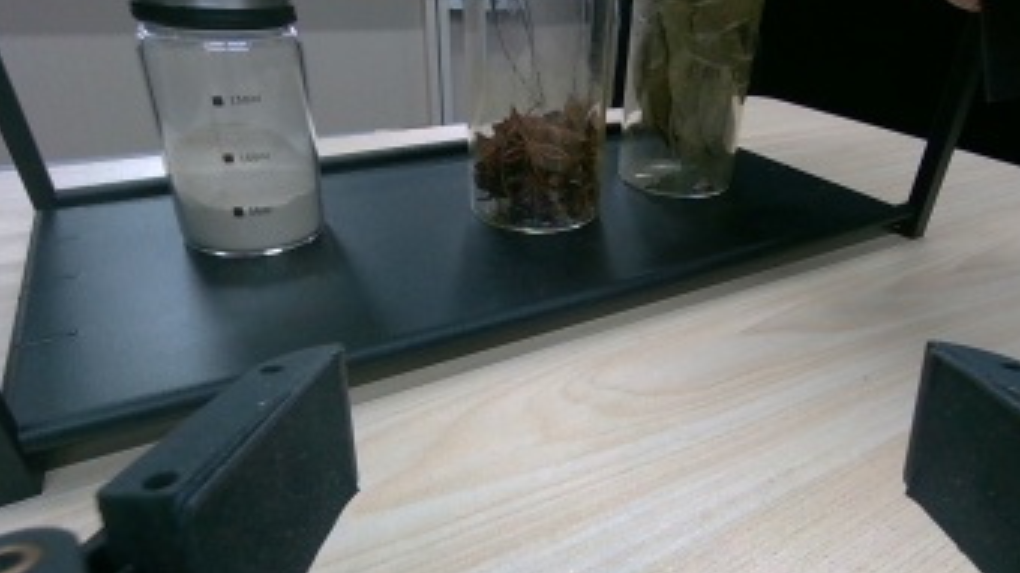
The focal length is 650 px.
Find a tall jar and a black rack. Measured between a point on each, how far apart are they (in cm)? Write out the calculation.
Tall jar: at (538, 4), depth ≈ 25.6 cm
Black rack: at (418, 286), depth ≈ 25.8 cm
Gap across the image ≈ 12.1 cm
Depth gap = 25.8 - 25.6 = 0.2 cm
Straight-line distance = √(gap across the image² + depth gap²) = √(12.1² + 0.2²) = 12.1 cm
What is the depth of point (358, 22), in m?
1.49
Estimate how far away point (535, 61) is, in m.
0.27
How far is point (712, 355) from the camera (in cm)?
24.1
